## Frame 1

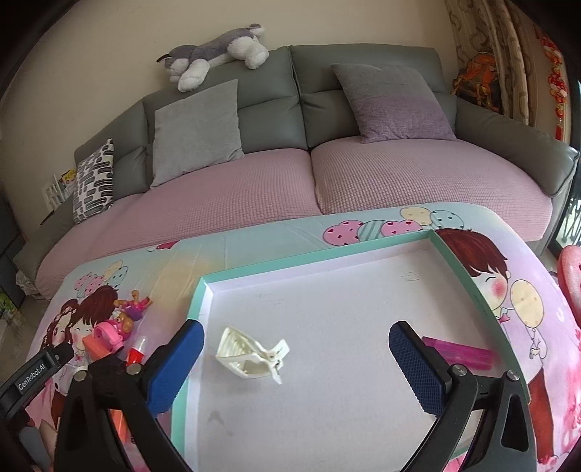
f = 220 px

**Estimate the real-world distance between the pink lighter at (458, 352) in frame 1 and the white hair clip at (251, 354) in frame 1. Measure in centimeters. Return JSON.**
{"estimate_cm": 17.5}

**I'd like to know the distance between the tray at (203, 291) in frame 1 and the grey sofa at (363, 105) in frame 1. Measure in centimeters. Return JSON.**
{"estimate_cm": 75.0}

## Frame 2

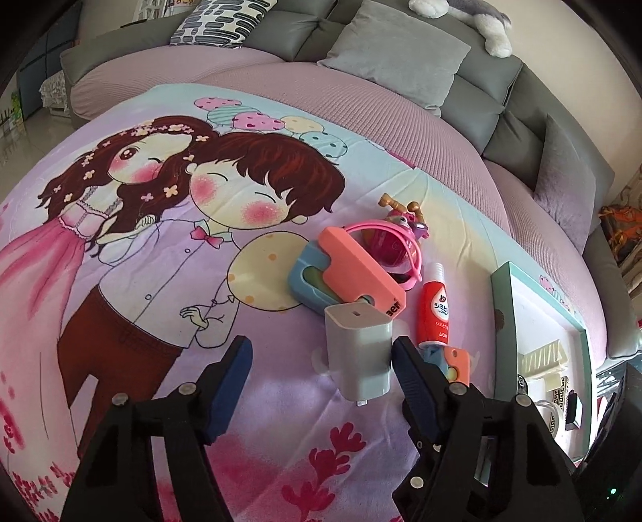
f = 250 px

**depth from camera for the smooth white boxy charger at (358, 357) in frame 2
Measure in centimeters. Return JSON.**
{"estimate_cm": 10.8}

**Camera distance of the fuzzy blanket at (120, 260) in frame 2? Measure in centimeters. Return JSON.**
{"estimate_cm": 13.0}

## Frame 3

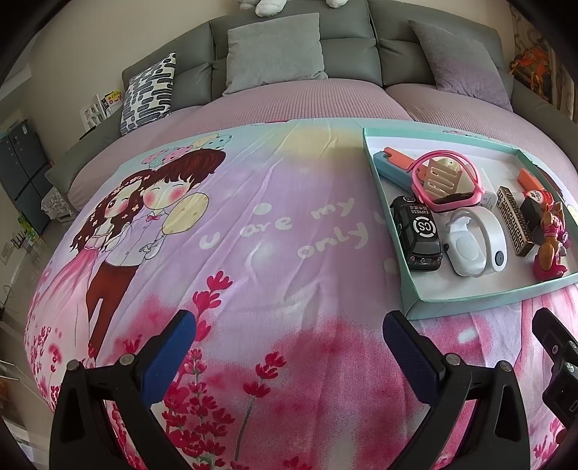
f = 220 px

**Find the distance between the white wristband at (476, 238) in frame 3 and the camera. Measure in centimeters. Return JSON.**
{"estimate_cm": 14.4}

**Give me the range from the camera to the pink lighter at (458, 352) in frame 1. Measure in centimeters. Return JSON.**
{"estimate_cm": 14.3}

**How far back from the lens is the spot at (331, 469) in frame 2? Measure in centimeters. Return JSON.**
{"estimate_cm": 10.9}

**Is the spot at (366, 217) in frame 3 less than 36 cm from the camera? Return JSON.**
{"estimate": true}

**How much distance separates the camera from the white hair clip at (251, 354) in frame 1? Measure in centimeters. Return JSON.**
{"estimate_cm": 15.0}

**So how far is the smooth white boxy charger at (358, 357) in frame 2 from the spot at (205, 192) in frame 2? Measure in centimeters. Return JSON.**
{"estimate_cm": 16.7}

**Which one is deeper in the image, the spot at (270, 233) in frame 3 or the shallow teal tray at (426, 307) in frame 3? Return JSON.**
{"estimate": "spot at (270, 233) in frame 3"}

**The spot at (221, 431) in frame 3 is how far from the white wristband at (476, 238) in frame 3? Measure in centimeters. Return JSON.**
{"estimate_cm": 24.4}

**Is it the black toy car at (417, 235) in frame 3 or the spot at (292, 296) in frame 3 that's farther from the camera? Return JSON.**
{"estimate": "spot at (292, 296) in frame 3"}

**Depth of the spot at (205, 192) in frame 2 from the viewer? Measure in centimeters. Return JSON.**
{"estimate_cm": 17.6}

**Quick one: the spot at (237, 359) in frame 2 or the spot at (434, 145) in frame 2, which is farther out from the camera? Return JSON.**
{"estimate": "spot at (434, 145) in frame 2"}

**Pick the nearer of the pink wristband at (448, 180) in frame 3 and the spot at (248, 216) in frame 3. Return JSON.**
{"estimate": "pink wristband at (448, 180) in frame 3"}

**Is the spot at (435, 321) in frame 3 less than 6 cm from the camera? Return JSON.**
{"estimate": false}

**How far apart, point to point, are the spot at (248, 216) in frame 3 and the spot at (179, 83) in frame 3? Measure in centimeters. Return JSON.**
{"estimate_cm": 111.4}

